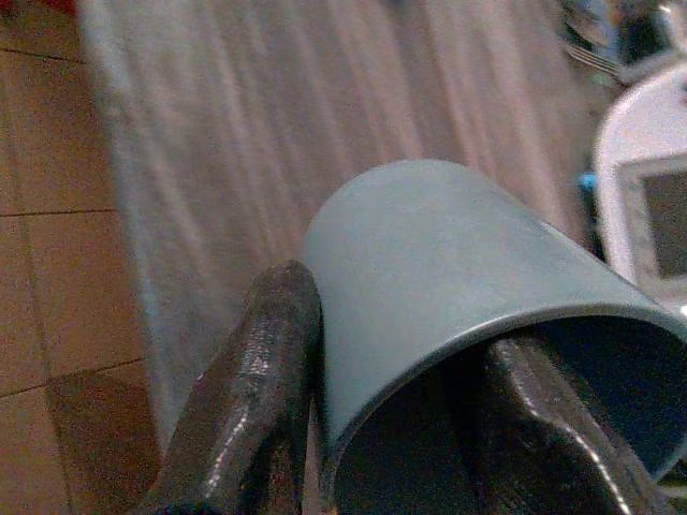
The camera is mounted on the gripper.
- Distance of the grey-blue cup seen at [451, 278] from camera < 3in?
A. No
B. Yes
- B
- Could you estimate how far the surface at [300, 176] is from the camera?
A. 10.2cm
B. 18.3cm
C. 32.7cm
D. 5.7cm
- B
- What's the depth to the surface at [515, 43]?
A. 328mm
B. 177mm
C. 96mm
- A
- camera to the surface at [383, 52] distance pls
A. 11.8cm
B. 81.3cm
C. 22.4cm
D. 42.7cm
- C
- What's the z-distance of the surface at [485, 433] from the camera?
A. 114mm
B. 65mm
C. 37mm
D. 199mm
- B
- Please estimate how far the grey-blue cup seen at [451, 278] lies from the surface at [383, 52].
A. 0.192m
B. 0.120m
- A
